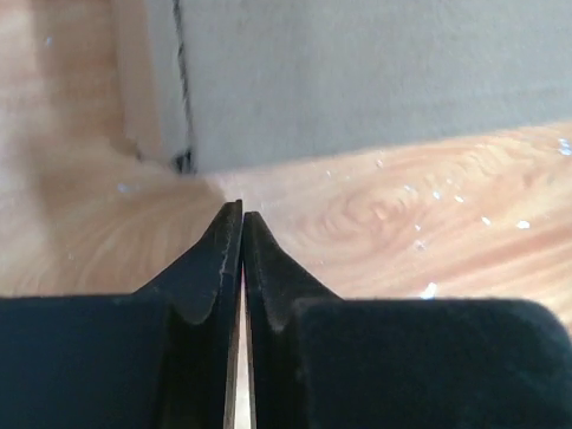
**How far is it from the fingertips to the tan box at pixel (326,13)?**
About 7.4 cm

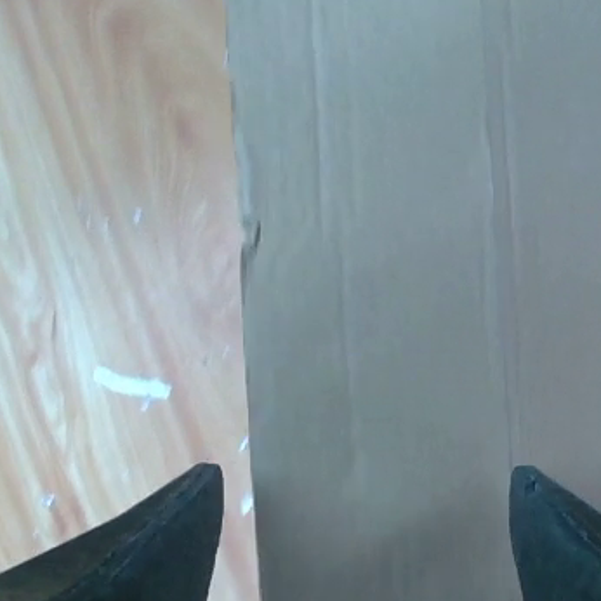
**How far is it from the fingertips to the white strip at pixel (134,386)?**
About 17.3 cm

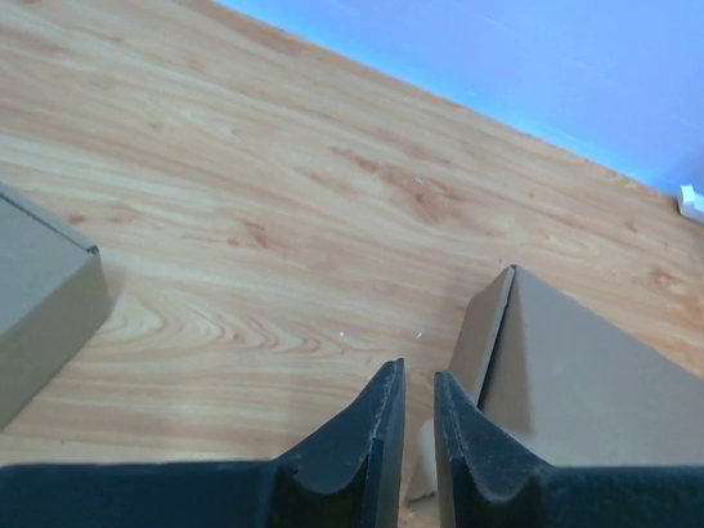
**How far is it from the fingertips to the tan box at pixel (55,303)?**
About 20.5 cm

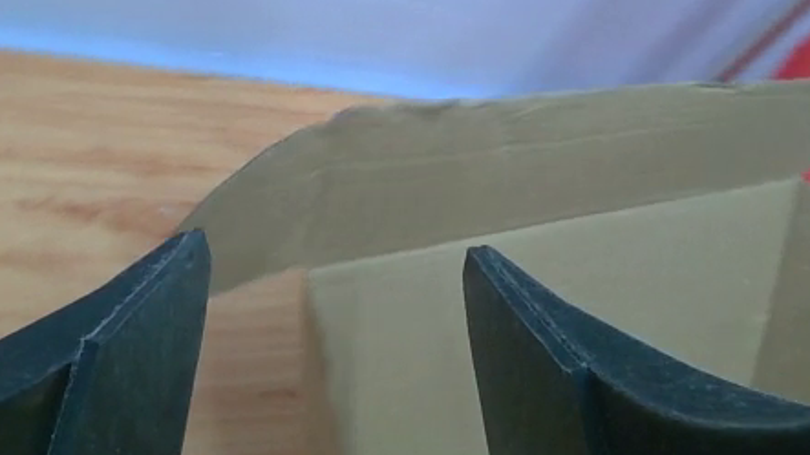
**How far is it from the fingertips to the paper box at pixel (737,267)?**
About 22.8 cm

